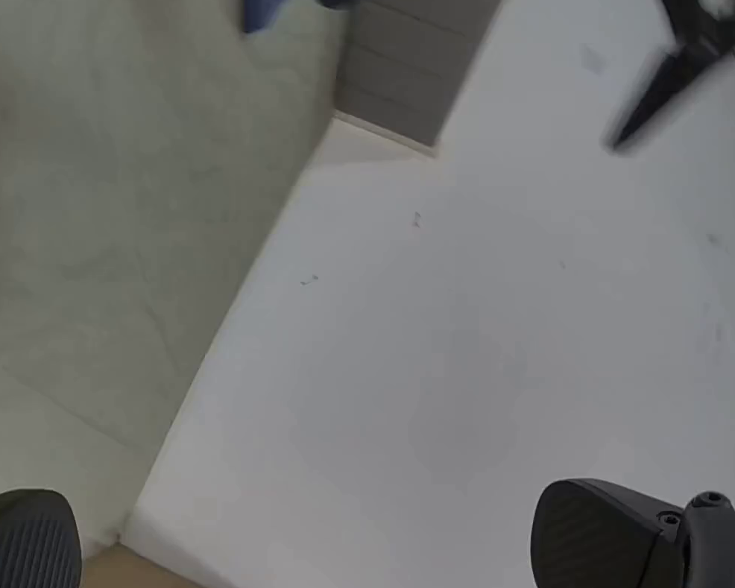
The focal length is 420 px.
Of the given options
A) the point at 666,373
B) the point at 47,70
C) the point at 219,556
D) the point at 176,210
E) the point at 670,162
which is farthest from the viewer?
the point at 670,162

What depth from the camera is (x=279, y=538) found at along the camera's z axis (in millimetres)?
986

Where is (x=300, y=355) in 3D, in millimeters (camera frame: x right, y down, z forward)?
(-181, 168, 1143)

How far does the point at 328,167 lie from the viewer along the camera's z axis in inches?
52.49

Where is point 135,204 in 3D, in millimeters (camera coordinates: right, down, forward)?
(-267, -104, 434)

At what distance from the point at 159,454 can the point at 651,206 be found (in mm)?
2063

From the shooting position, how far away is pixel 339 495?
1.047 meters

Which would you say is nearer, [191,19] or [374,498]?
[191,19]

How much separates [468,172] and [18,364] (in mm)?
1406

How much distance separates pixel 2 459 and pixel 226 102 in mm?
549

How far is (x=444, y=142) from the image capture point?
4.774ft

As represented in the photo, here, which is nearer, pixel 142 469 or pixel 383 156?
pixel 142 469

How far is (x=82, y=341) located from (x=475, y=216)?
122.6cm

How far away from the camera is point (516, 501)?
1.114m

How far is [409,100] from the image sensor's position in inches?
47.15

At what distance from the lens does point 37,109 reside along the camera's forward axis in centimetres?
23.1

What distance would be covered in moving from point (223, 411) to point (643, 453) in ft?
4.564

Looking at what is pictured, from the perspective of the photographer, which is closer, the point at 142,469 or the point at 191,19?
the point at 191,19

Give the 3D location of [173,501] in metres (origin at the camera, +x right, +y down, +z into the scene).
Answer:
(-0.501, 0.560, 0.962)

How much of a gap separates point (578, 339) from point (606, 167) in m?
0.799

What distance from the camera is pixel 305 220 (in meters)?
1.265

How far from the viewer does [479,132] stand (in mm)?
1502

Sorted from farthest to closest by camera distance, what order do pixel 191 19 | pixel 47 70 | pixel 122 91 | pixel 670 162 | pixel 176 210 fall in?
pixel 670 162 → pixel 176 210 → pixel 191 19 → pixel 122 91 → pixel 47 70
